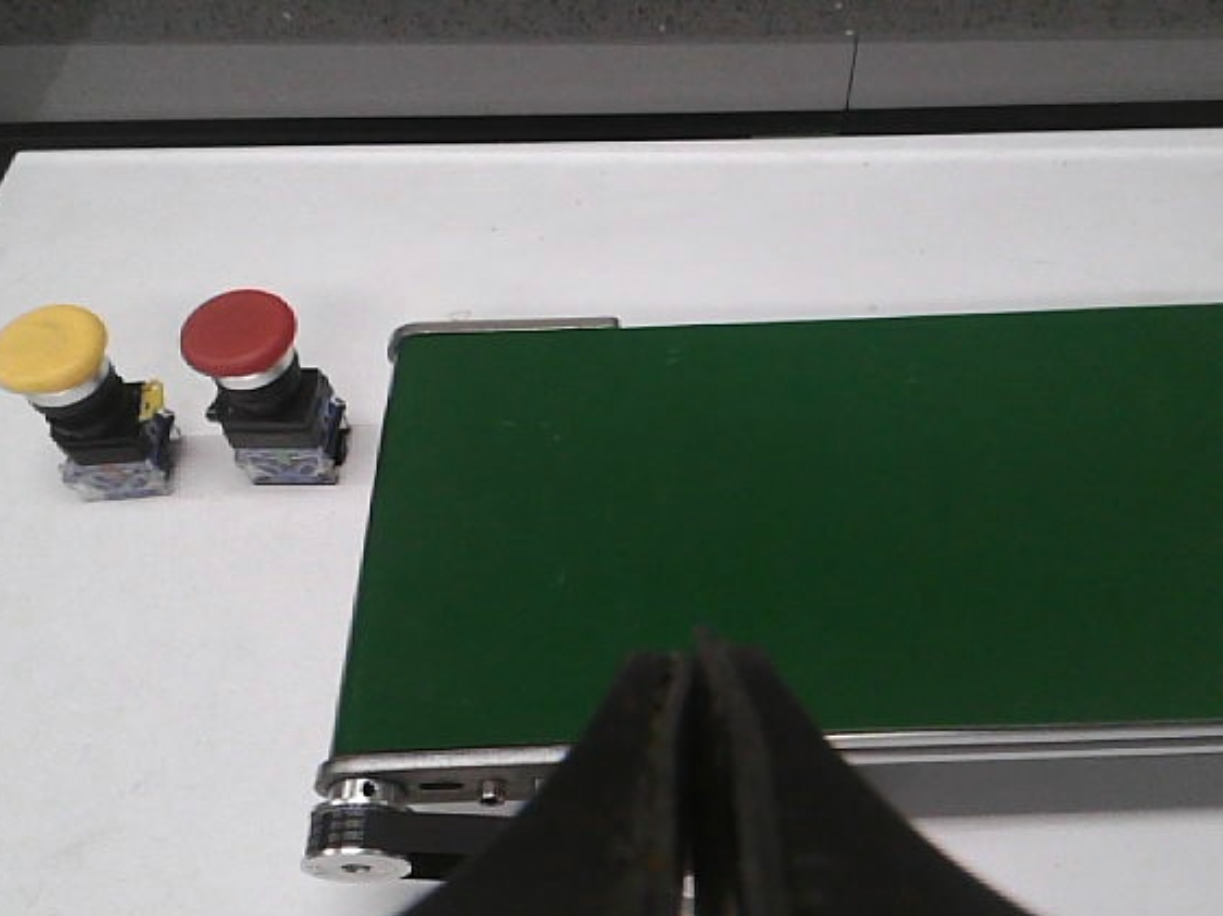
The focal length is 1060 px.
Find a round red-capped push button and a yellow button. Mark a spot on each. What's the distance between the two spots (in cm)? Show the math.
Round red-capped push button: pixel (240, 331), depth ≈ 36.4 cm
Yellow button: pixel (42, 353), depth ≈ 35.9 cm
Offset across the image ≈ 6.4 cm
Depth offset = 36.4 - 35.9 = 0.5 cm
Straight-line distance = √(offset across the image² + depth offset²) = √(6.4² + 0.5²) = 6.4 cm
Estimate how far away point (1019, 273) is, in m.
0.478
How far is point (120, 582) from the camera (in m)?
0.393
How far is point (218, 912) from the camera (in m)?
0.327
